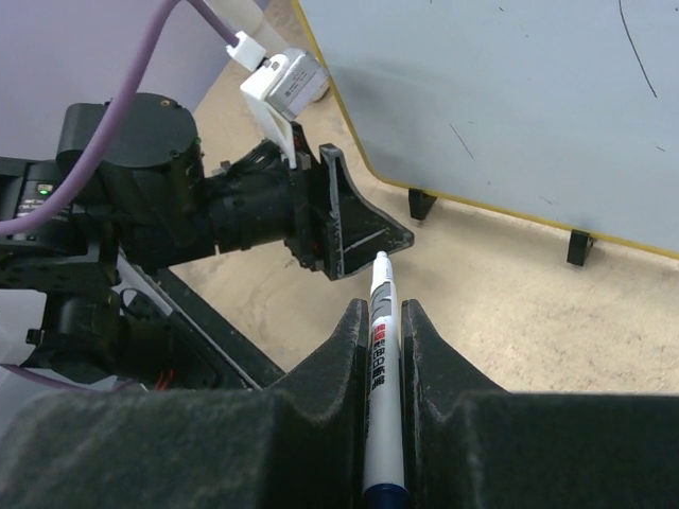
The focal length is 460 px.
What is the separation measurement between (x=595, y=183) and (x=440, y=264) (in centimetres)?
15.5

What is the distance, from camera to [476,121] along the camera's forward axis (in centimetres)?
31.6

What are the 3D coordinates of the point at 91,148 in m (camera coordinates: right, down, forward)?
(-0.123, -0.053, 0.245)

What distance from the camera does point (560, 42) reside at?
235mm

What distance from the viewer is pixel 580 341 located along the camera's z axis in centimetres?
32.4

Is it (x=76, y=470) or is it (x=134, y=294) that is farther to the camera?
(x=134, y=294)

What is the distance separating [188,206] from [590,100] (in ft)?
0.803

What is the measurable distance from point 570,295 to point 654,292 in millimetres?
58

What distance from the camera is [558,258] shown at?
1.165 feet

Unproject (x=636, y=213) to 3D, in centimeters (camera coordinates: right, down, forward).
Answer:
(19.8, -2.8, 28.8)

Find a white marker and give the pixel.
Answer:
(380, 278)

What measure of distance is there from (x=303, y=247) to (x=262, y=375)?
0.192 meters

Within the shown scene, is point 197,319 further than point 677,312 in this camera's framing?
Yes

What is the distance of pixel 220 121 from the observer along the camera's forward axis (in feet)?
2.256

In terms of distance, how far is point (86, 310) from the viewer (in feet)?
1.448

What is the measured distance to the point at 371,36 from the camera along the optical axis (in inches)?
12.47

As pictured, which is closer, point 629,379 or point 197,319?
point 629,379

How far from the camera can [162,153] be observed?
256 millimetres
